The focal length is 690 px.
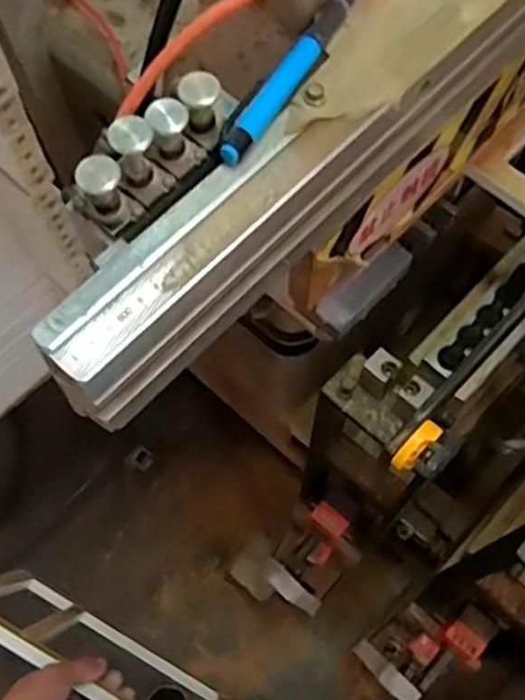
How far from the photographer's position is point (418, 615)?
978mm

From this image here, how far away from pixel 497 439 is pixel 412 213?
1.182 metres

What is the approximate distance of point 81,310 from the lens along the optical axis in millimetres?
307

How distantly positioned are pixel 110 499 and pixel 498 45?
124.3cm

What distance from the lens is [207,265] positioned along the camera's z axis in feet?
1.080

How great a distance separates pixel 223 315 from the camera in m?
0.373

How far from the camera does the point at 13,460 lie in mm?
1605

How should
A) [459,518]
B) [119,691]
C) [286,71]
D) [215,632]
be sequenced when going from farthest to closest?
[215,632] > [459,518] > [119,691] > [286,71]

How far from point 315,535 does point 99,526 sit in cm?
71.6

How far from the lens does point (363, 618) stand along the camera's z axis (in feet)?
4.575

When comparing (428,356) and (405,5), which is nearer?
(405,5)

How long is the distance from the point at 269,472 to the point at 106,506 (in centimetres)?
37.6

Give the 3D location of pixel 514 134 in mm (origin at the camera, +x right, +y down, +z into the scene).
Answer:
(225, -189, 648)

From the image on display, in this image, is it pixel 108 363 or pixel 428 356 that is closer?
pixel 108 363

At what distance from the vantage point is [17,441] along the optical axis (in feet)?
5.272

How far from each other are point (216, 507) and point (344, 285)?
3.514 ft

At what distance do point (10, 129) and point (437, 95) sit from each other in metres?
0.300

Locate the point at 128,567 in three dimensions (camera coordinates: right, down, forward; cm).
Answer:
(-30.4, 49.7, 151.5)

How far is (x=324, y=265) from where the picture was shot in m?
0.447

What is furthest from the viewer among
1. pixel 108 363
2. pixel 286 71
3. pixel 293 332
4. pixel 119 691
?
pixel 293 332

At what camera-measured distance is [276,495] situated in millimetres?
1551

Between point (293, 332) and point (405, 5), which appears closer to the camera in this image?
point (405, 5)

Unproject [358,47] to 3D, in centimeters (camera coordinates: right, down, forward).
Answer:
(4.8, -14.8, 36.7)
